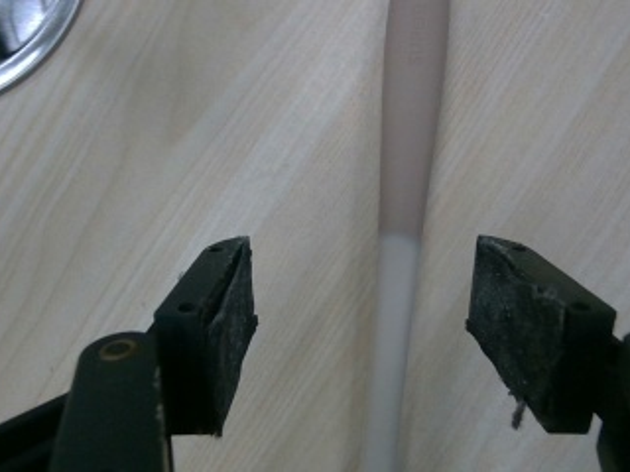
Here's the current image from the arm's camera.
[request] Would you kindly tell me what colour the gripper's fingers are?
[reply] The gripper's fingers are black.
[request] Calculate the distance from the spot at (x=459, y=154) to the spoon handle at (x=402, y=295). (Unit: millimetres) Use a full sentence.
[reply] Measured point to point, the spot at (x=459, y=154) and the spoon handle at (x=402, y=295) are 61 mm apart.
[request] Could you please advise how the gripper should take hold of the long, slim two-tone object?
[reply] Close gently on both sides of it
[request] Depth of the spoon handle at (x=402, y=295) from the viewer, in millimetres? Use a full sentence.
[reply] From where the picture was taken, the spoon handle at (x=402, y=295) is about 164 mm away.
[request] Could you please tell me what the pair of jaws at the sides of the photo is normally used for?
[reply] Gripping and picking up objects
